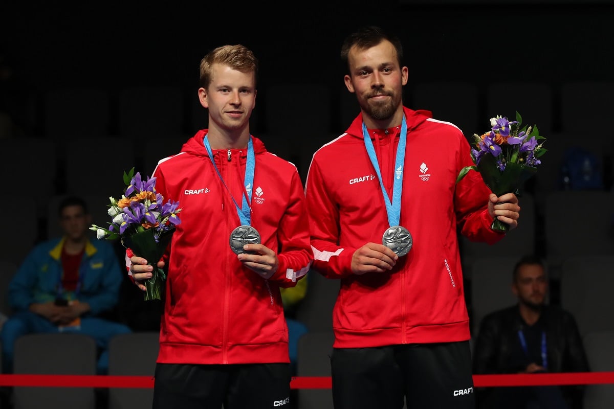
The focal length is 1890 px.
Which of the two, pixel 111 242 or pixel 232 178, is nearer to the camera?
pixel 232 178

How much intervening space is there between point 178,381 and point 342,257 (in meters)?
0.75

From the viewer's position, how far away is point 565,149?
13945 millimetres

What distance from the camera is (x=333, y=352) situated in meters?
6.93

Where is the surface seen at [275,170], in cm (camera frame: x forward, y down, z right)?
(702, -13, -12)

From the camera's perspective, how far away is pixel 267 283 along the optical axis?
6797 millimetres

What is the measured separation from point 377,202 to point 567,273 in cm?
525

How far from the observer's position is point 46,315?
39.2 ft

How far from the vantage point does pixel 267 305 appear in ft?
22.2

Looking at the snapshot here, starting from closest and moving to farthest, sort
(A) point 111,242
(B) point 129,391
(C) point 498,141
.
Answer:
1. (C) point 498,141
2. (B) point 129,391
3. (A) point 111,242

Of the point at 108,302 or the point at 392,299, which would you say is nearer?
the point at 392,299

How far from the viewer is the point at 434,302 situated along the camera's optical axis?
22.1 feet

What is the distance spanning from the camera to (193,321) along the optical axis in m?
6.69

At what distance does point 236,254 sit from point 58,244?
5943 millimetres

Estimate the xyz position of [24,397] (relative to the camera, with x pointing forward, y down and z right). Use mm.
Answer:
(10500, 1075, -1574)

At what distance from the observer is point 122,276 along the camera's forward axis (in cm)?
1231

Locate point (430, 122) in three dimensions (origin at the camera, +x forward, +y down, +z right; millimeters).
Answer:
(7227, -313, 473)

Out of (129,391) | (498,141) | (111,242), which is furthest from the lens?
(111,242)

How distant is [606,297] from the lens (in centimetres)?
1181

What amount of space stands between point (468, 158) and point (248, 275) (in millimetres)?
1001

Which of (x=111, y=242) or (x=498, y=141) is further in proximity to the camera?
(x=111, y=242)

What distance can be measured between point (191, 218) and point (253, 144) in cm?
48

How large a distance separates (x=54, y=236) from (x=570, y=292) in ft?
12.0
